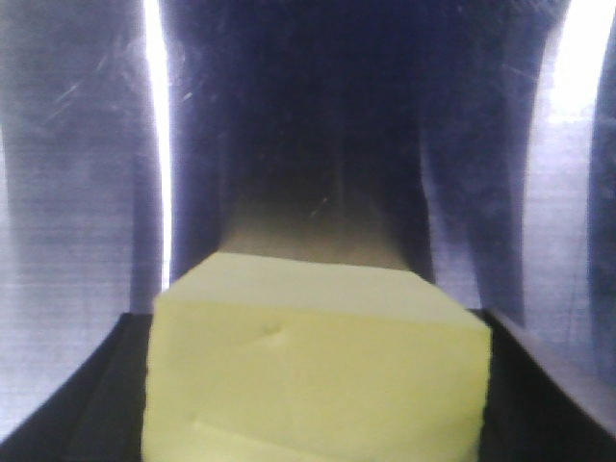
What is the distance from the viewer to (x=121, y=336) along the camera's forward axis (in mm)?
91

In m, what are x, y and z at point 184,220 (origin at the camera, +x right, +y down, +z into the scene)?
(-0.035, 0.002, 0.140)

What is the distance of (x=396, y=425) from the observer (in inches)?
2.93

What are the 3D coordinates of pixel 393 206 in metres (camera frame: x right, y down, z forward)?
(0.025, -0.003, 0.137)

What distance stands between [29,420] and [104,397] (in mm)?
10

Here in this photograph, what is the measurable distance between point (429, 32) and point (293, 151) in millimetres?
55

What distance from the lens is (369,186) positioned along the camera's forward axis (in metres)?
0.135

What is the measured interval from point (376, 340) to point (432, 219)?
0.075 m

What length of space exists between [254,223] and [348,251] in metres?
0.030

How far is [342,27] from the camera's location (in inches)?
5.29

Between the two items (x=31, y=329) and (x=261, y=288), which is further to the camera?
(x=31, y=329)

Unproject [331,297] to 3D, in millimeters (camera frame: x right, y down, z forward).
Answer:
(5, 15, 86)

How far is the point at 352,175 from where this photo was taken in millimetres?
137

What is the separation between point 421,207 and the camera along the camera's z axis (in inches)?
5.58

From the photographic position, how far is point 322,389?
74mm

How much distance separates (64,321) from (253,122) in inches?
3.16

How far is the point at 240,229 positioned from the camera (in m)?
0.144

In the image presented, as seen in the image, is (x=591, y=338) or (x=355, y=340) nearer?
(x=355, y=340)

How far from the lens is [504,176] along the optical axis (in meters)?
0.150

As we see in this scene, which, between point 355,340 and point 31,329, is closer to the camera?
point 355,340

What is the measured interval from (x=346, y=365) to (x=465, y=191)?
0.093 m
